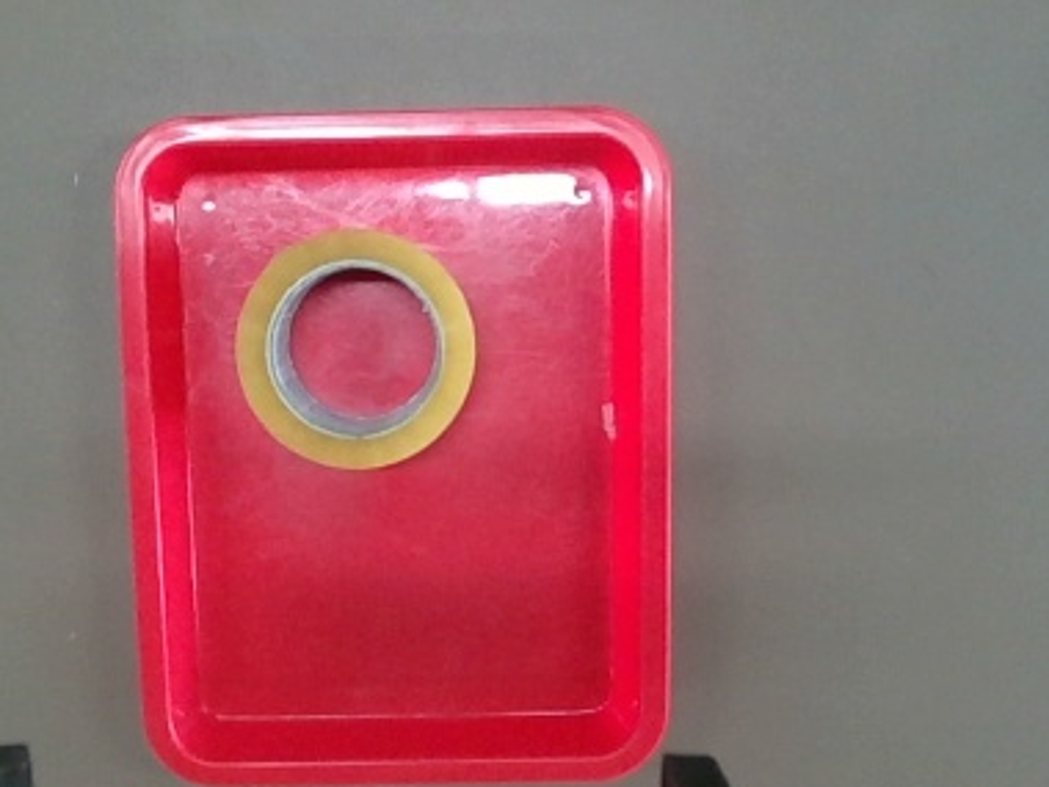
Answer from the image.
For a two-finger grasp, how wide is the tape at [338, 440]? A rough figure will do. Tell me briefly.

109 millimetres or so.

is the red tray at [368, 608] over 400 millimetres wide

No

